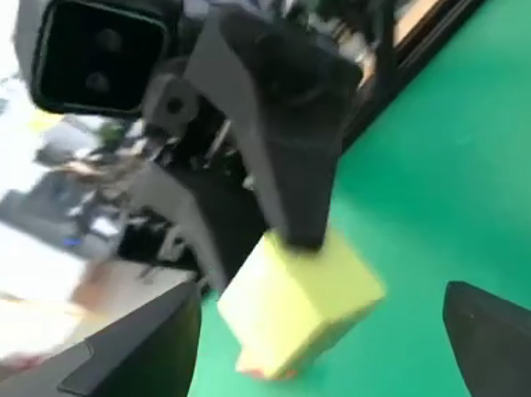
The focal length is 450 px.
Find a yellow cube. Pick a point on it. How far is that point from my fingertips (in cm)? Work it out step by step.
Where the fingertips would meet: at (331, 299), depth ≈ 11.0 cm
Yellow cube: at (300, 294), depth ≈ 13.1 cm
Ahead = object depth - fingertip depth = 13.1 - 11.0 = 2.1 cm
Right of the fingertips ≈ -0.7 cm
Down from the fingertips ≈ 0.2 cm
Distance = sqrt(ahead^2 + right^2 + down^2) = sqrt(2.1^2 + (-0.7)^2 + 0.2^2) = 2.2 cm
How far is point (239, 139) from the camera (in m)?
0.151
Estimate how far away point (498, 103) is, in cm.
39.8
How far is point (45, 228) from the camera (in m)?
4.570
